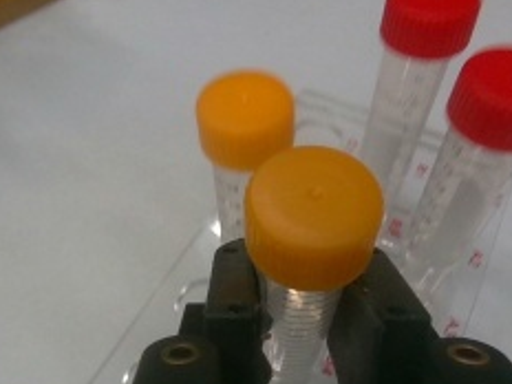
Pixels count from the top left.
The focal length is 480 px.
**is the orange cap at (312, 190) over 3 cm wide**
No

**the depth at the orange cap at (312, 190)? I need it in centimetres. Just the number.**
6

